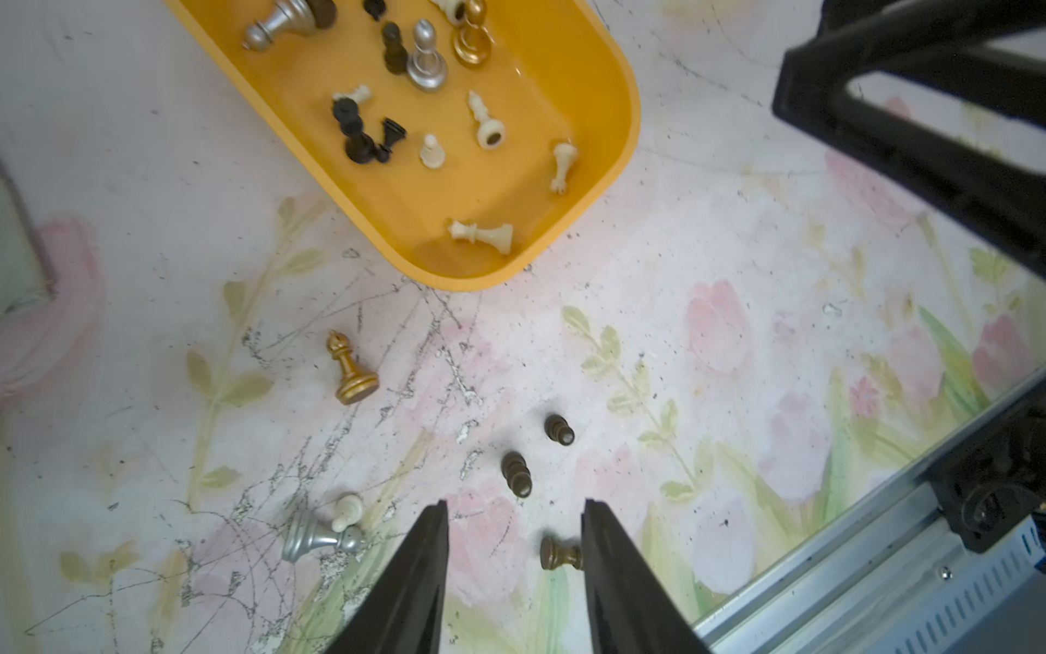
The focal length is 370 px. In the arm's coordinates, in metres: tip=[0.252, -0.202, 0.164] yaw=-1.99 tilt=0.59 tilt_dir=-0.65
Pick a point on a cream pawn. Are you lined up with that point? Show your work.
Cream pawn: pixel (346, 511)
Where the gripper would land: (482, 425)
Gap right in the picture ≈ -0.080 m
Gap up in the picture ≈ -0.043 m
Picture right, in the arm's axes = (cos(yaw), sin(yaw)) = (cos(-1.99), sin(-1.99)) = (-0.407, -0.913)
Picture up, in the arm's axes = (-sin(yaw), cos(yaw)) = (0.913, -0.407)
Move = gap right × picture right + gap up × picture up = -0.080 × (-0.407, -0.913) + (-0.043) × (0.913, -0.407) = (-0.007, 0.091) m
New position = tip + move = (0.252, -0.202) + (-0.007, 0.091) = (0.245, -0.111) m
Distance to move = √((-0.007)² + 0.091²) = 0.091 m
Lined up (within 0.02 m)? 0.091 ≥ 0.02, so no
